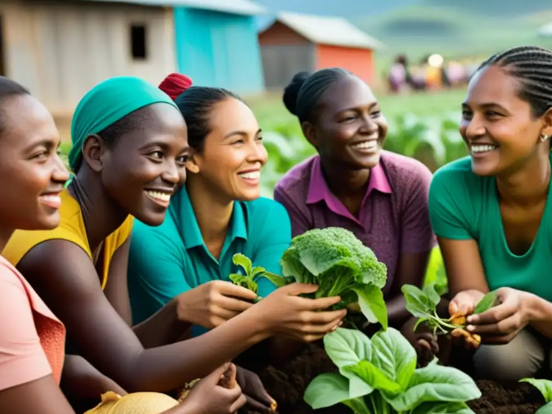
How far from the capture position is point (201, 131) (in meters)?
2.88

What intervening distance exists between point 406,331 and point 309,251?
42.9 inches

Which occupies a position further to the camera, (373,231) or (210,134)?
(373,231)

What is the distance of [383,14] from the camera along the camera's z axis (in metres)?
68.1

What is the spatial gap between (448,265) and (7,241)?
1.73 metres

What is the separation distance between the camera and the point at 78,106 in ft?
8.25

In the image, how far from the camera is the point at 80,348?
2.39 meters

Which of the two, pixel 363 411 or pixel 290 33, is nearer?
pixel 363 411

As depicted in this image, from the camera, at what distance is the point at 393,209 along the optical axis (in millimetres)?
3481

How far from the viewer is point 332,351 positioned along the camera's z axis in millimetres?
2323

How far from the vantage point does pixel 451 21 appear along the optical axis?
64781mm

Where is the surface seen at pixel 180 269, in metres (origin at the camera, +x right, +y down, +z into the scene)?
(-0.35, 0.23, 2.90)

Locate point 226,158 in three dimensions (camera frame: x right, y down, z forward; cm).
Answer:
(-18, -18, 286)

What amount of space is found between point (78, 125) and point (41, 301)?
775 millimetres

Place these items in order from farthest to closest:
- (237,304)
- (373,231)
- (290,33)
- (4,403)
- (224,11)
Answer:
(290,33) → (224,11) → (373,231) → (237,304) → (4,403)

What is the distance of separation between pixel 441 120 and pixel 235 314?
394 inches

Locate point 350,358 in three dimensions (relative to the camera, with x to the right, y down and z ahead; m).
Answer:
(0.22, 0.45, 2.33)

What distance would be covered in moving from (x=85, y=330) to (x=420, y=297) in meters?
1.12

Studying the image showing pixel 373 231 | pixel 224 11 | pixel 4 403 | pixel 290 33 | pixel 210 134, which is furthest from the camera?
pixel 290 33

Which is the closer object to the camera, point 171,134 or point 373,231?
point 171,134

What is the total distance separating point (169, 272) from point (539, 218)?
1.41m

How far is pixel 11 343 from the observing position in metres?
1.70

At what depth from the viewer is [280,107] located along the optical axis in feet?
64.4
